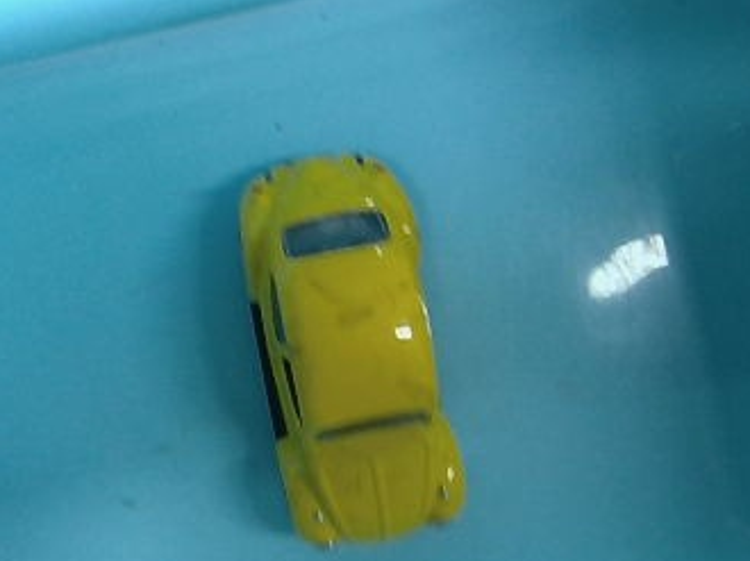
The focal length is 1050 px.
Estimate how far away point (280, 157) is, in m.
0.288
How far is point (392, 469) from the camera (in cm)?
26.8
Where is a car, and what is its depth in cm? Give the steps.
Location: (371, 462)
Opposite edges: (312, 157), (384, 538)
Span in the image = √((384 - 312)² + (538 - 157)²) = 388 px
Actual span ≈ 10.1 cm
Distance = focal length · actual span / span in the image = 1050 · 10.1 / 388 = 27.3 cm
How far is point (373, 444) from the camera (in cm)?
26.5
